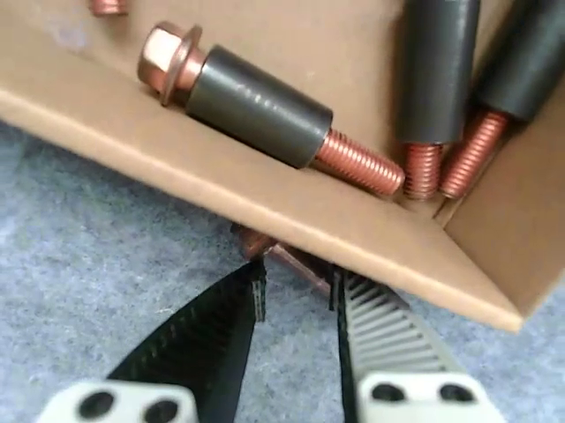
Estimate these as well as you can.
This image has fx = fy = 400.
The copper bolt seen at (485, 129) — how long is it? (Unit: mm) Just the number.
24
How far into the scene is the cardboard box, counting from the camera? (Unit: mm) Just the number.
98
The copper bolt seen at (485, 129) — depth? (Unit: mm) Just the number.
100
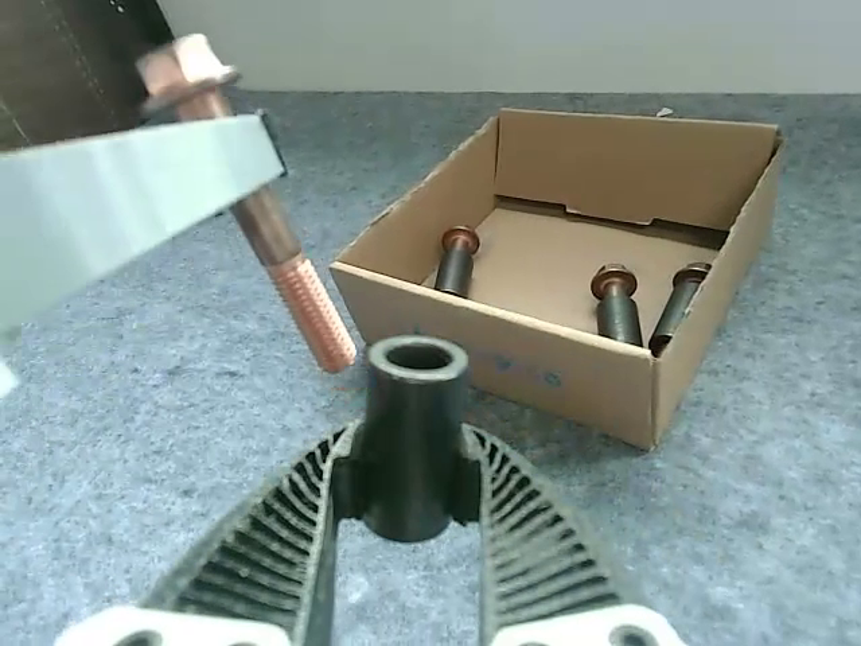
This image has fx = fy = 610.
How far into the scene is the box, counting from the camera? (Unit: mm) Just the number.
341
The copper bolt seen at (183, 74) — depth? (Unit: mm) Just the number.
114
